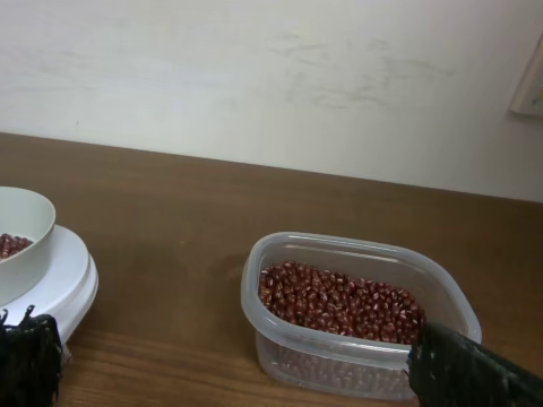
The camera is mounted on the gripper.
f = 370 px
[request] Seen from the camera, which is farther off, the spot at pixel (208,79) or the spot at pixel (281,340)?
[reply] In terms of distance to the camera, between the spot at pixel (208,79) and the spot at pixel (281,340) the larger belongs to the spot at pixel (208,79).
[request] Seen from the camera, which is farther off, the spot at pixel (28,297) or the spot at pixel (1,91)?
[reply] In terms of distance to the camera, between the spot at pixel (28,297) and the spot at pixel (1,91) the larger belongs to the spot at pixel (1,91).
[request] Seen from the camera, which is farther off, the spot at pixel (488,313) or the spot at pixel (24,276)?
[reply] In terms of distance to the camera, between the spot at pixel (488,313) and the spot at pixel (24,276) the larger belongs to the spot at pixel (488,313).
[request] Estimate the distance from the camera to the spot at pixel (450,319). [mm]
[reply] Along the camera's viewing axis, the spot at pixel (450,319) is 274 mm out.
